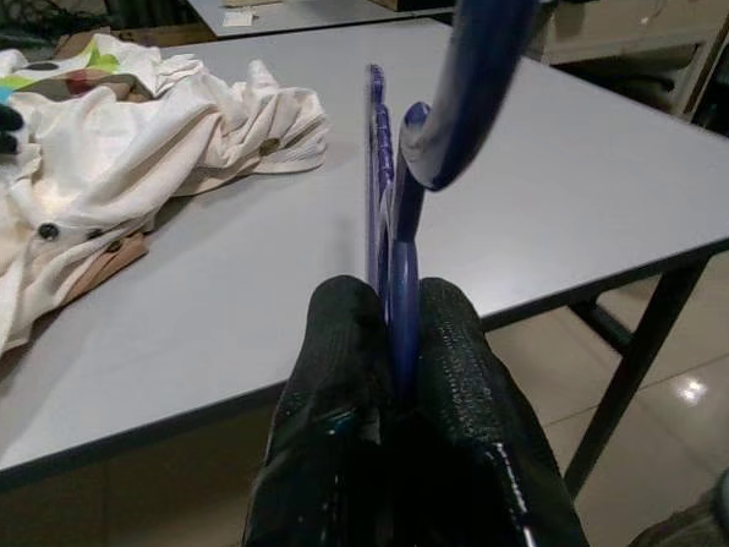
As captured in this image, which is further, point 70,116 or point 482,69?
point 70,116

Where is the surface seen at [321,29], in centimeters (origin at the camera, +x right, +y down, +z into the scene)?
(-7.9, -43.8, 87.1)

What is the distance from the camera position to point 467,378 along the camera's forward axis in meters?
0.065

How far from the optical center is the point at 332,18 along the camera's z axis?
0.916m

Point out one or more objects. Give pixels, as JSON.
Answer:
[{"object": "purple hanger", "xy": [394, 222]}]

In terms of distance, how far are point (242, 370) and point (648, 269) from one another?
0.294 meters

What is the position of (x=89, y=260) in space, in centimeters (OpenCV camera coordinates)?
(-18.5, -0.9, 32.3)

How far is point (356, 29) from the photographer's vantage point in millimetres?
870

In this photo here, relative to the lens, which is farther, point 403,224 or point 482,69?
point 403,224

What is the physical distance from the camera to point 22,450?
0.231 m

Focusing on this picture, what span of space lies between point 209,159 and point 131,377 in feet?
0.669

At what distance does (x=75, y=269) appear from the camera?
31.6 cm

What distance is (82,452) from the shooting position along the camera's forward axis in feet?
0.778

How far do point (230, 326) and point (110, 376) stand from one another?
7.0cm

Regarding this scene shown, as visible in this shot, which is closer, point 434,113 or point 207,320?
point 434,113

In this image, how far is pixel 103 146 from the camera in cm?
36.1

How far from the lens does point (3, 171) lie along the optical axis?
347 millimetres

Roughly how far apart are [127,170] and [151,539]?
2.581 feet
